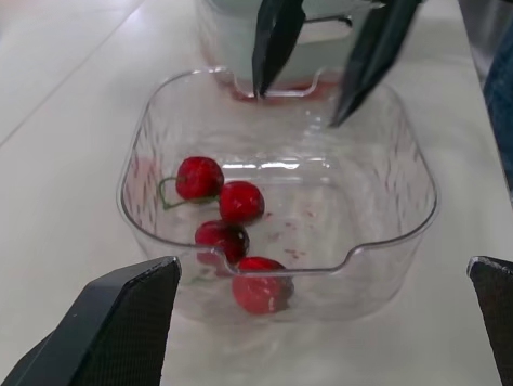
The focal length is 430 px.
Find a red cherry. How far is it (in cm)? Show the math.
Pixel: (240, 203)
Edge pixels: (219, 202), (263, 202)
Apparent size = 263 − 219 = 44 px
Actual size ≈ 2.8 cm
Depth = focal length × actual size / apparent size = 430 × 2.8 / 44 = 27.4 cm
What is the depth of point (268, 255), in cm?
26.3
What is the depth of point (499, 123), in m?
0.68
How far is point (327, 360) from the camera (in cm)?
21.8
